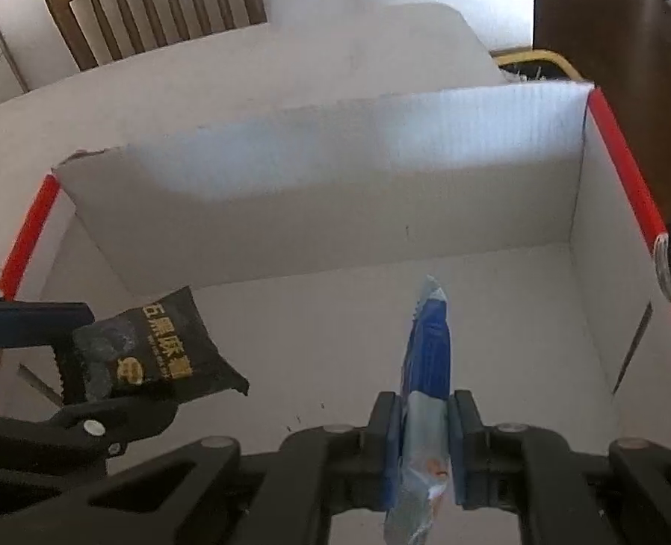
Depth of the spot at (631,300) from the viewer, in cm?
around 19.9 cm
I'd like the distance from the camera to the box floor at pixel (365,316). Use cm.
around 29.8 cm
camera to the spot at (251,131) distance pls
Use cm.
around 25.1 cm
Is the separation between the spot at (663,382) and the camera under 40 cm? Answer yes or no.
yes
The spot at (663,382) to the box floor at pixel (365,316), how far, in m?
around 0.163 m
